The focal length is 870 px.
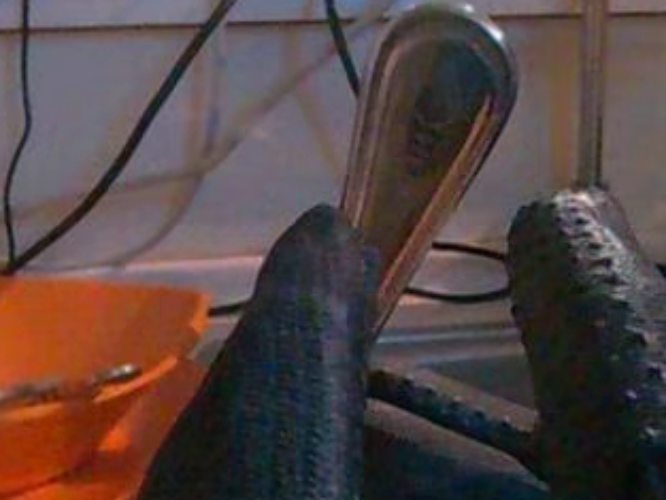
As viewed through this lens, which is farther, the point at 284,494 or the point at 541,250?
the point at 541,250

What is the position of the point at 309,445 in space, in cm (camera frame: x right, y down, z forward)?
(-0.2, 1.4, 6.4)

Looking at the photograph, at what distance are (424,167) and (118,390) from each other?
26.3 cm

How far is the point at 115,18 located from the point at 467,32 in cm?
46.8

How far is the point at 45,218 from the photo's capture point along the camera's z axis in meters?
0.573

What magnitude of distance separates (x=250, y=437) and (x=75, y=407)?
0.310m

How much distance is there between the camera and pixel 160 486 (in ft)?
0.213

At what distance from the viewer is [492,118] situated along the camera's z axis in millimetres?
124

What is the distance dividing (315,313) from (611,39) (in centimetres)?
56.3

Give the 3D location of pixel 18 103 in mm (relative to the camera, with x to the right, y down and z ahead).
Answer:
(-207, -97, 562)

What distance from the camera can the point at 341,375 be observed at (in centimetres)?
7.1

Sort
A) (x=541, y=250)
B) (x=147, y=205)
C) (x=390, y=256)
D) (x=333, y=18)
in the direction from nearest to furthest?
(x=541, y=250) < (x=390, y=256) < (x=333, y=18) < (x=147, y=205)

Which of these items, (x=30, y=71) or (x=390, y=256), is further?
(x=30, y=71)

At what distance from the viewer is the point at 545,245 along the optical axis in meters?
0.088

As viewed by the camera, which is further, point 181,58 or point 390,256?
point 181,58

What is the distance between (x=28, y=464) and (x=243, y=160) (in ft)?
0.896

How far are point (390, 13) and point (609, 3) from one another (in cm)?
15.2

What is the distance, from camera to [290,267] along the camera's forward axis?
0.086 meters

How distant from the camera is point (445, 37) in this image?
122mm

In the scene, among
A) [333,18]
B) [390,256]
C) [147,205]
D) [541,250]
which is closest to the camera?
[541,250]

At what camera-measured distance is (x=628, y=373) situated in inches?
2.61

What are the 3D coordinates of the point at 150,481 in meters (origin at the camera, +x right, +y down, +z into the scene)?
(-0.014, 0.017, 0.066)

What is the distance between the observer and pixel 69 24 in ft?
1.790
